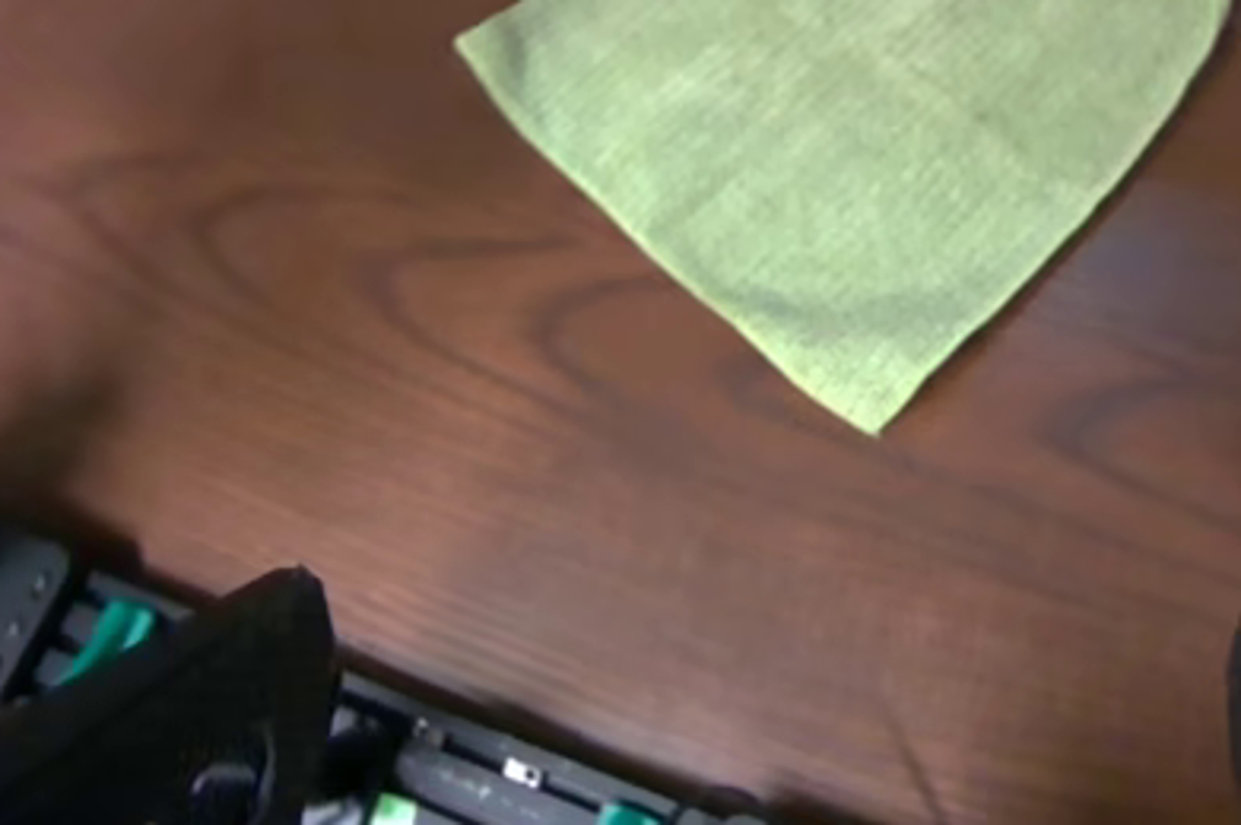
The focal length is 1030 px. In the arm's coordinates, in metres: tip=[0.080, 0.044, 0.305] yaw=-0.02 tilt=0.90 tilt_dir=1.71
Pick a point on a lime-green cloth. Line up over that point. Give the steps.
Lime-green cloth: pixel (852, 71)
Spot straight below the gripper: (942, 757)
Offset right in the picture ≈ -0.023 m
Offset up in the picture ≈ 0.304 m
Picture right, in the arm's axes = (cos(yaw), sin(yaw)) = (cos(-0.02), sin(-0.02)) = (1.000, -0.020)
Picture up, in the arm's axes = (-sin(yaw), cos(yaw)) = (0.020, 1.000)
Move = offset right · picture right + offset up · picture up = -0.023 · (1.000, -0.020) + 0.304 · (0.020, 1.000) = (-0.017, 0.304) m
Target = tip + move = (0.080, 0.044) + (-0.017, 0.304) = (0.063, 0.348) m
Distance to move = √((-0.017)² + 0.304²) = 0.304 m
Lined up to begin with (within 0.02 m)? 0.304 ≥ 0.02, so no
